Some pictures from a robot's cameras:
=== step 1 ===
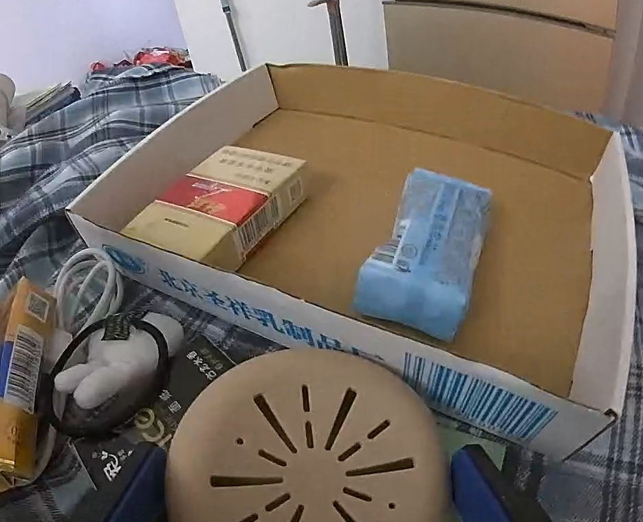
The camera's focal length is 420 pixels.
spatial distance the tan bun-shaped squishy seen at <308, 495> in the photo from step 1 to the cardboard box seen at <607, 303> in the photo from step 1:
12.6 centimeters
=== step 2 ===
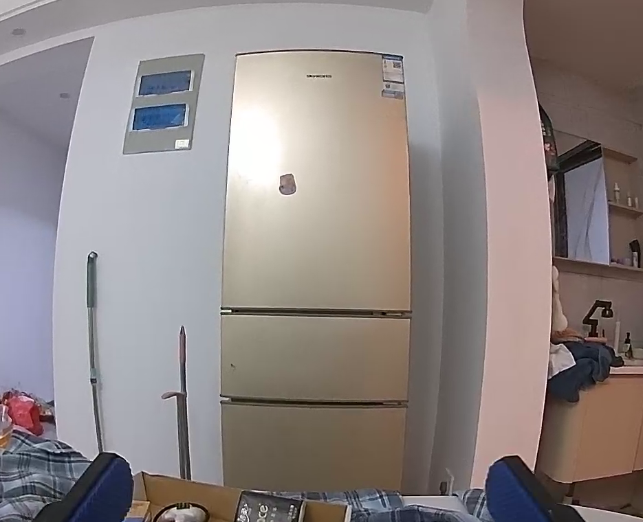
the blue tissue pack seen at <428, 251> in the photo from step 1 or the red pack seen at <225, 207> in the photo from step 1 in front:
the blue tissue pack
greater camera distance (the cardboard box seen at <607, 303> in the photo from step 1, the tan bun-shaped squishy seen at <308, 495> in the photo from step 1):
the cardboard box
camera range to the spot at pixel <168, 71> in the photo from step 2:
176.0 centimeters
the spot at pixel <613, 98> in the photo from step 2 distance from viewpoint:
175.8 centimeters
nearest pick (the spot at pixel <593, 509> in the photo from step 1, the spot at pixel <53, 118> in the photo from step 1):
the spot at pixel <593, 509> in the photo from step 1
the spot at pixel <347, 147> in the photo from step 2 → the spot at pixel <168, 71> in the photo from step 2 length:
113.0 centimeters
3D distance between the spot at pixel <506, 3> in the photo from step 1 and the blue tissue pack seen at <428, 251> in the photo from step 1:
87.2 centimeters
